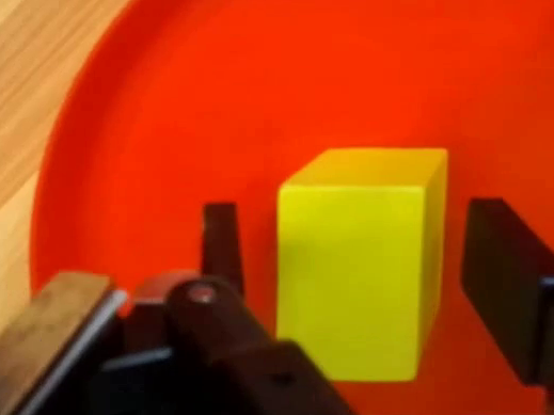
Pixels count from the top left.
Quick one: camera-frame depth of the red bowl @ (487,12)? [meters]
Approximately 0.182 meters.
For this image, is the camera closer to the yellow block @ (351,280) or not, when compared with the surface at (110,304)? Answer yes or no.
No
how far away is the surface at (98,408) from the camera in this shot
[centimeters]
11.3 centimeters from the camera.
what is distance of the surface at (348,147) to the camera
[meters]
Roughly 0.191 meters.
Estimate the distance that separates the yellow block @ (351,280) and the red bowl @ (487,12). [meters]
I'd say 0.073 meters.
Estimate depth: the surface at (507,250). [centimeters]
14.9 centimeters from the camera.
